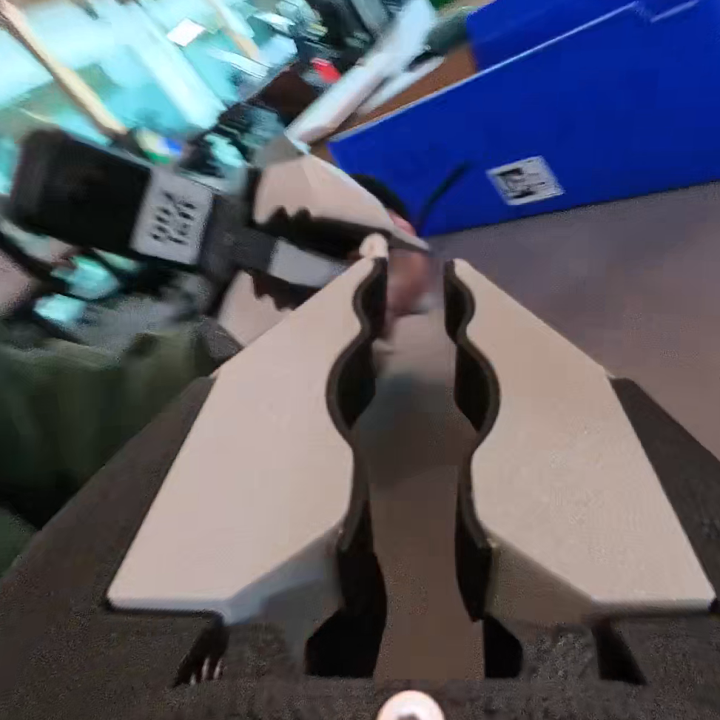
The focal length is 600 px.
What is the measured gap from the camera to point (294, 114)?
4.250 metres

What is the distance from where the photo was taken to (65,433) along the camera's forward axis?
374mm

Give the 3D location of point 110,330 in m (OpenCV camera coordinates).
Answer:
(-0.909, -0.127, 2.313)

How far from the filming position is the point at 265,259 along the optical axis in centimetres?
26.1

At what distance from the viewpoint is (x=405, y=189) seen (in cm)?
42.6

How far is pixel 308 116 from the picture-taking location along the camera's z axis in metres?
0.670

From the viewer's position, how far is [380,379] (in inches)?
13.78

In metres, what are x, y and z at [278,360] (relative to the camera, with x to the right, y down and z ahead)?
(-0.013, -0.001, 0.102)

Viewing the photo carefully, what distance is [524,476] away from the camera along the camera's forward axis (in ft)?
0.257

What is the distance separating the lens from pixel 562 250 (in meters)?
0.328

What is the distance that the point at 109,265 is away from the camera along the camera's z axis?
2.715 meters

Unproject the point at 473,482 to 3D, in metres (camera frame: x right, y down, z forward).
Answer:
(0.015, 0.015, 0.078)
